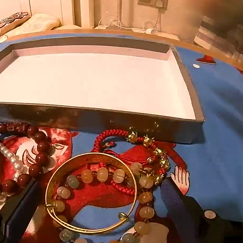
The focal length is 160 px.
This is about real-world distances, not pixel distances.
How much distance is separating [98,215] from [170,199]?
0.050 m

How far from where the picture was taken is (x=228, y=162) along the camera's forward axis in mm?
137

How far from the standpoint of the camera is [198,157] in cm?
13.9

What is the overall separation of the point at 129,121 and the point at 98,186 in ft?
0.182

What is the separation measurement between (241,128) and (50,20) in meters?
1.074

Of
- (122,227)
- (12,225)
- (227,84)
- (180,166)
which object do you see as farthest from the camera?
(227,84)

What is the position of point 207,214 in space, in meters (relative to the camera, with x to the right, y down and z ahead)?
(0.047, 0.046, 0.067)

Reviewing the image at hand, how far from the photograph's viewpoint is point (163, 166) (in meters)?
0.122

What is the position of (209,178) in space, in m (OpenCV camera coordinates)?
(0.080, 0.047, 0.124)

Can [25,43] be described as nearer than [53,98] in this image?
No

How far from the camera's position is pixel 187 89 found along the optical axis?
0.553 ft

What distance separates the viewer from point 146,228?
0.093 meters

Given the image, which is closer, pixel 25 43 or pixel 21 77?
pixel 21 77

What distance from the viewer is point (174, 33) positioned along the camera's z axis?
90.6 cm

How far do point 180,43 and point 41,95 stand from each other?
1.086 feet

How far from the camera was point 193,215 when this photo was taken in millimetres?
68

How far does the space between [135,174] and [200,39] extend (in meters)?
0.769

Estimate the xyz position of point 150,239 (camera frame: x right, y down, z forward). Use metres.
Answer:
(0.022, 0.078, 0.089)

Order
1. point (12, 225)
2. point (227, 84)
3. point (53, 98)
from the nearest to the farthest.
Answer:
point (12, 225)
point (53, 98)
point (227, 84)

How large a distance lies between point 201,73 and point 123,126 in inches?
7.67

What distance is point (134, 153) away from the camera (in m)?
0.135

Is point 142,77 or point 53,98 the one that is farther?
point 142,77

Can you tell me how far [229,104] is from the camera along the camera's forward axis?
0.201 m
